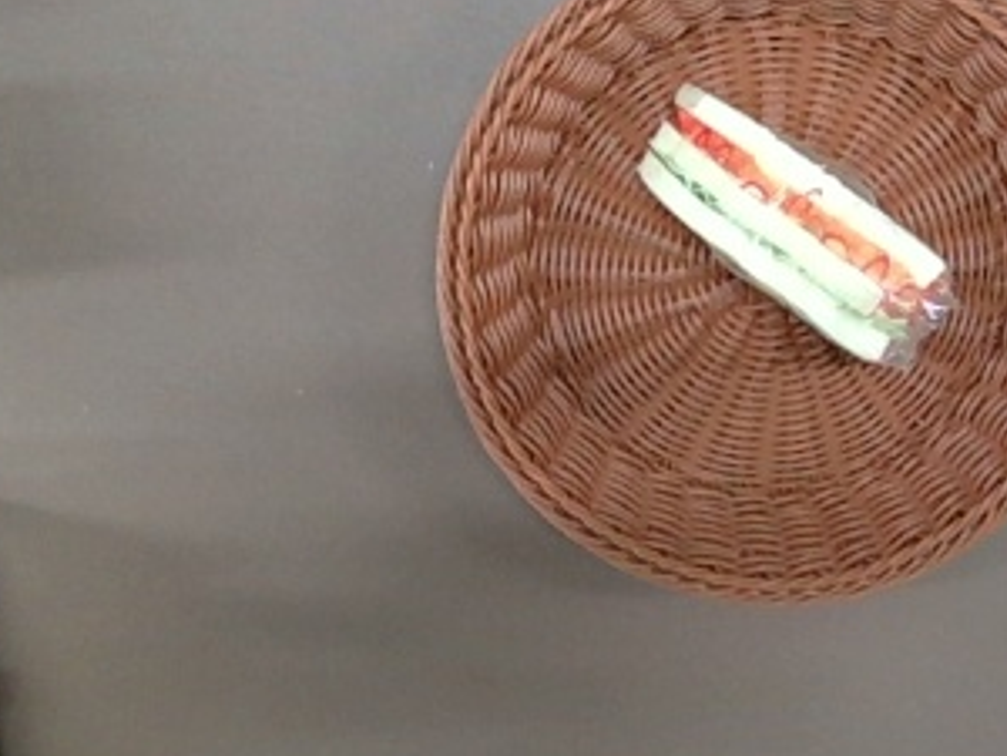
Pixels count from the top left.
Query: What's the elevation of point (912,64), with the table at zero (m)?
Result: 0.016m
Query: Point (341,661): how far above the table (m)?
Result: 0.000m
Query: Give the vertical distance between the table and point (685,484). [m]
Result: 0.015m
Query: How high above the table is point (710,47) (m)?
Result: 0.015m
